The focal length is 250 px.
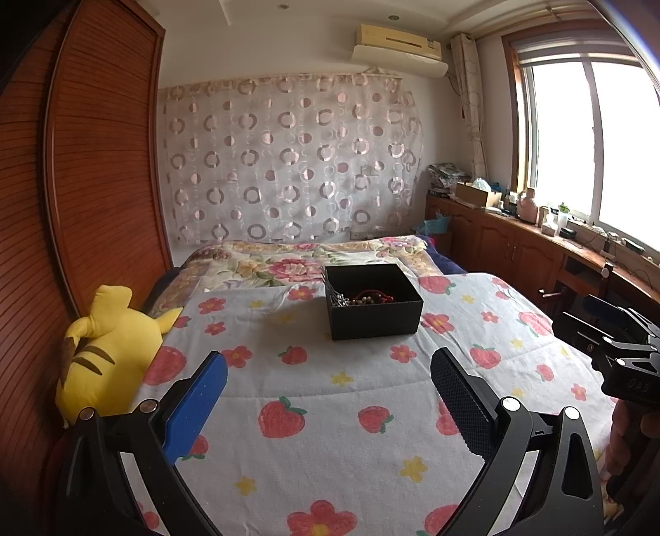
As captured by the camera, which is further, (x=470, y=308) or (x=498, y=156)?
(x=498, y=156)

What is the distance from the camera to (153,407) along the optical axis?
6.0 cm

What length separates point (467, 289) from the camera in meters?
0.468

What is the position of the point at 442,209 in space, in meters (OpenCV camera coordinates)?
(1.000, -0.627, 2.026)

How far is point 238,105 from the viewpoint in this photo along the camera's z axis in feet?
5.331

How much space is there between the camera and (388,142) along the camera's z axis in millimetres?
1949

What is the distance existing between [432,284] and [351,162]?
182.9 centimetres

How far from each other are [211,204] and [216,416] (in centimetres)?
209.7

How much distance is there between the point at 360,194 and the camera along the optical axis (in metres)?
2.142

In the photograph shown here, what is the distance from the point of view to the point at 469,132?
175.5 centimetres

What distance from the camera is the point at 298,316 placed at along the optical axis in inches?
15.79

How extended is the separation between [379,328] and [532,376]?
0.785 ft

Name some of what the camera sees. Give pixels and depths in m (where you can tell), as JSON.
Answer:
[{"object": "jewelry", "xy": [368, 296], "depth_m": 0.410}, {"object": "strawberry-print bedspread", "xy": [330, 412], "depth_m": 0.240}, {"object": "plush toy", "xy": [107, 351]}, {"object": "black box", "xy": [373, 318], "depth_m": 0.334}]

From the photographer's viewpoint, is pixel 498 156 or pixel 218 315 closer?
pixel 218 315

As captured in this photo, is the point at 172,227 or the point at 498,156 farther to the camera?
the point at 172,227

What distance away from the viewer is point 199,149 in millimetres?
1718

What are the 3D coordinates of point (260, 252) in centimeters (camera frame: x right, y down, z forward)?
(-39.0, -15.5, 138.3)

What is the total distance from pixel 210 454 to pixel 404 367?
245mm
